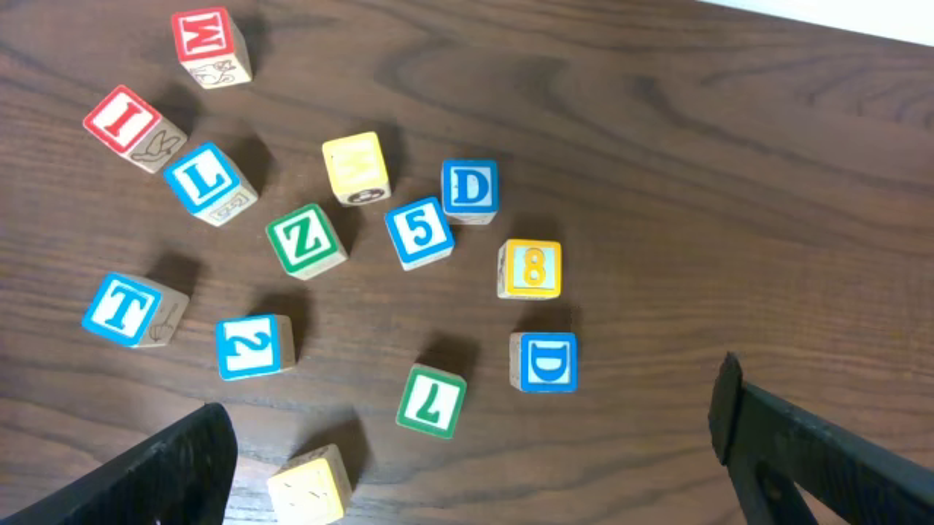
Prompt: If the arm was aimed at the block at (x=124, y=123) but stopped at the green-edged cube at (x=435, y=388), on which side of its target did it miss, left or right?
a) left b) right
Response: b)

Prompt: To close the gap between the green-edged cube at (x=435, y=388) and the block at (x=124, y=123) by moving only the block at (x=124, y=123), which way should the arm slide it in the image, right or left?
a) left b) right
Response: b)

